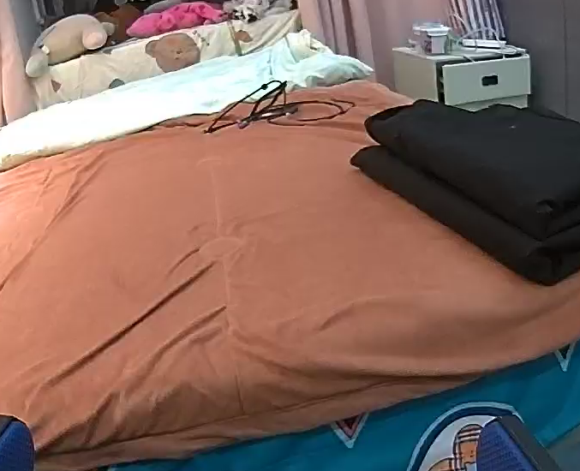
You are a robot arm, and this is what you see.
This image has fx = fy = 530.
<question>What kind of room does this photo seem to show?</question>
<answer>It seems to show a bedroom.</answer>
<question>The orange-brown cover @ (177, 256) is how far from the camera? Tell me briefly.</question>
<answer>In camera coordinates, the orange-brown cover @ (177, 256) has a depth of 64.0 centimetres.</answer>
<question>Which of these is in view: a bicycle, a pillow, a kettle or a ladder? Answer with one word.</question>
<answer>Pillow</answer>
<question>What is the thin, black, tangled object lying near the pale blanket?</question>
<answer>It looks like a loosely coiled black cable or cord.</answer>
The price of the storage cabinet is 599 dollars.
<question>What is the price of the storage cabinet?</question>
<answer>599 dollars</answer>
